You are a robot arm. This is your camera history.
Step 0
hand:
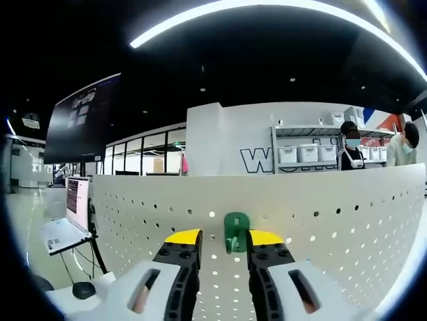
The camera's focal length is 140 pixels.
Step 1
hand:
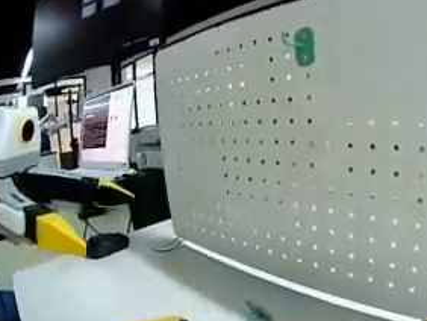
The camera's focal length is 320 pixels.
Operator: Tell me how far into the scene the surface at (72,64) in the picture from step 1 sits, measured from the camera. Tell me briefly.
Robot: That's 2.9 ft.
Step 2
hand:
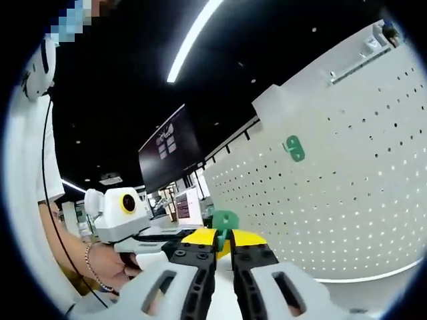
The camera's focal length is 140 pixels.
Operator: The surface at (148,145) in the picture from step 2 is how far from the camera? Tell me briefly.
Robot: Roughly 2.9 ft from the viewpoint.
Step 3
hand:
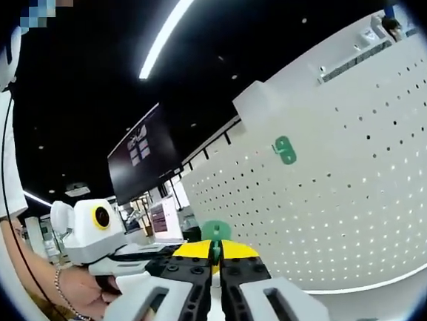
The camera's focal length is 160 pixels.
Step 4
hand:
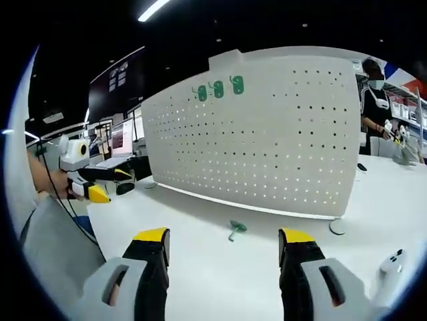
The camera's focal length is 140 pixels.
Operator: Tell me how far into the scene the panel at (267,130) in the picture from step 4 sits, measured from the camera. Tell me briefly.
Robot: The camera is 0.9 ft from the panel at (267,130) in the picture from step 4.
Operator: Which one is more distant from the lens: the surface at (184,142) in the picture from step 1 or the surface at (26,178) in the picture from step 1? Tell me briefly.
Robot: Farther: the surface at (184,142) in the picture from step 1
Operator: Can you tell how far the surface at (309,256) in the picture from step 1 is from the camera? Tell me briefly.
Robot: Looks like 1.2 ft.
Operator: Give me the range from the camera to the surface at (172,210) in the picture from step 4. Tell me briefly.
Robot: Somewhere near 1.3 ft.
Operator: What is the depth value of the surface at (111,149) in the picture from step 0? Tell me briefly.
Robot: It's roughly 14.5 ft from the lens.
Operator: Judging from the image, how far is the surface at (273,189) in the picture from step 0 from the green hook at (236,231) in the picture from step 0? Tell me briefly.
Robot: They're about 0.2 ft apart.
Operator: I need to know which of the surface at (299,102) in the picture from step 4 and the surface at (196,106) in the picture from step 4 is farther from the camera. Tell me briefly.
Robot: My answer is the surface at (196,106) in the picture from step 4.
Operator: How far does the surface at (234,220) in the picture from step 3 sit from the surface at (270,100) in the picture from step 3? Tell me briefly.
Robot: 8.9 ft or so.
